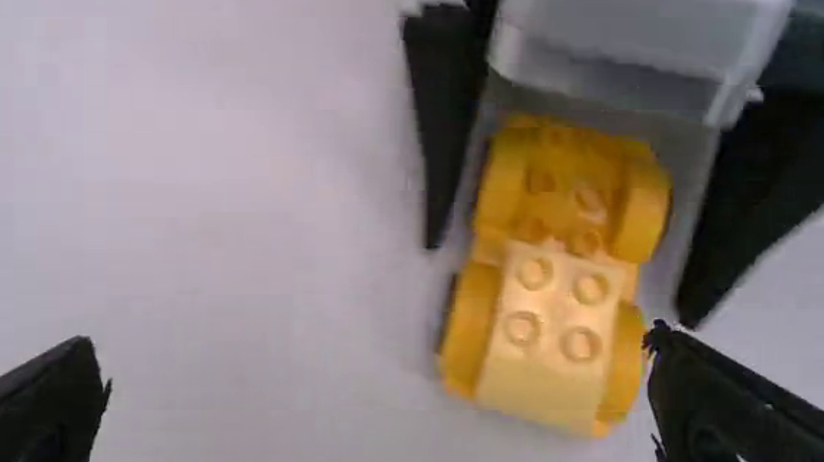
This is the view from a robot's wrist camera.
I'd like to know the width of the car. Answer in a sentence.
The physical width of the car comes out to 2 in.

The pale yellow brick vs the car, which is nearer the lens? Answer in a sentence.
Depth-wise, of the pale yellow brick and the car, the nearer is the pale yellow brick.

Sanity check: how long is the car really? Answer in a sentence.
From one end to the other, the car is roughly 4 in.

